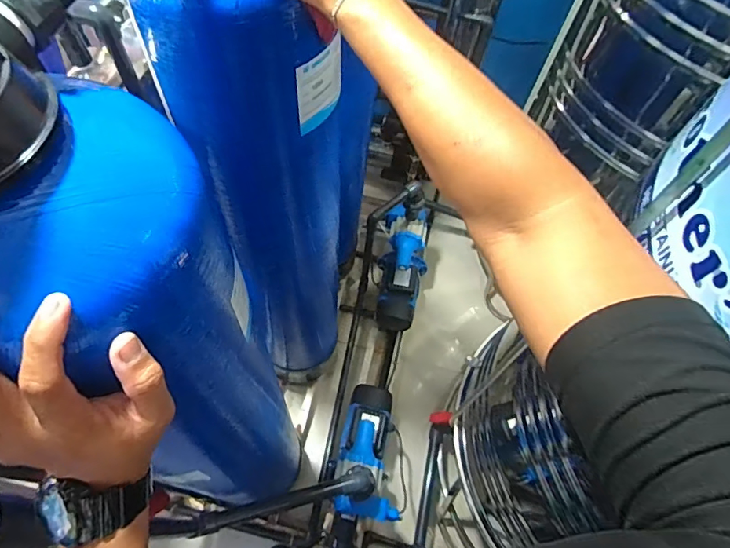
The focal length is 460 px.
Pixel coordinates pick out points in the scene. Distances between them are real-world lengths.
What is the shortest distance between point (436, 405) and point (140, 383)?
1.496 metres

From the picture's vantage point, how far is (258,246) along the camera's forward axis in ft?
2.876

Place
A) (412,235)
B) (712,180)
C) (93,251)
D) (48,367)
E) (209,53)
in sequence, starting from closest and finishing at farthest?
1. (48,367)
2. (93,251)
3. (712,180)
4. (209,53)
5. (412,235)

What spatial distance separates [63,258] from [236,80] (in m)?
0.378

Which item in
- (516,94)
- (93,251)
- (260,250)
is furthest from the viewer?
(516,94)

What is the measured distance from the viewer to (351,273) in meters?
1.798

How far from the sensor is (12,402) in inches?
9.54

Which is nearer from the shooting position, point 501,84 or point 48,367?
point 48,367

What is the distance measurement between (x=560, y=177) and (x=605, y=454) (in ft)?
0.571

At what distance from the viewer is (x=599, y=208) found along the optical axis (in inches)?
12.54

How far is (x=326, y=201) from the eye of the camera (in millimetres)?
847

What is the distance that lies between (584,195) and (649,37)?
2.911 ft

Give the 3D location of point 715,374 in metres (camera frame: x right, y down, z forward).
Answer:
(0.182, 0.052, 0.258)

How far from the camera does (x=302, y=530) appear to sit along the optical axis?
133.0 cm

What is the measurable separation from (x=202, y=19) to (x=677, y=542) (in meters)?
0.524

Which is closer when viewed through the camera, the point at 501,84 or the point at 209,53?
the point at 209,53

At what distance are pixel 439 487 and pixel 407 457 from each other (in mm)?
159

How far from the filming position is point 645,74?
3.375 ft

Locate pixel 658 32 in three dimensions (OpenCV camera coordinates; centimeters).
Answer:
(58.2, -48.3, 93.6)

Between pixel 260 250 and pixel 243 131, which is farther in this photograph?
pixel 260 250

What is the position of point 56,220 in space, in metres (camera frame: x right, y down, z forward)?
(-0.171, -0.030, 0.243)

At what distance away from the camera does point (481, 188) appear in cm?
35.0

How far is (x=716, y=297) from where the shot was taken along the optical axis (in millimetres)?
416
